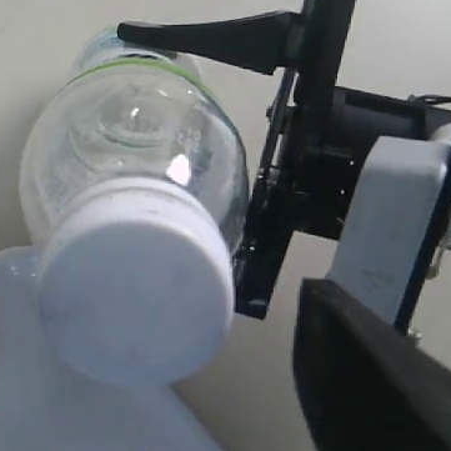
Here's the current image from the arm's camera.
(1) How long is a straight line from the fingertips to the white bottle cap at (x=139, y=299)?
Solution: About 0.7 centimeters
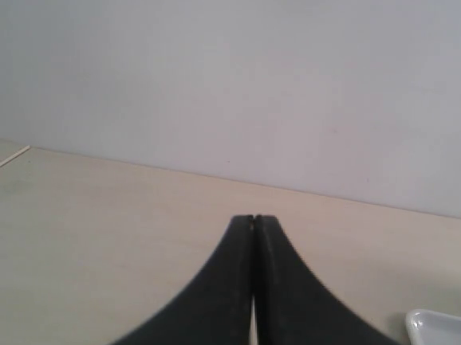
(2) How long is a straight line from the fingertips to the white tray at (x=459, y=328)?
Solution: About 43.7 centimeters
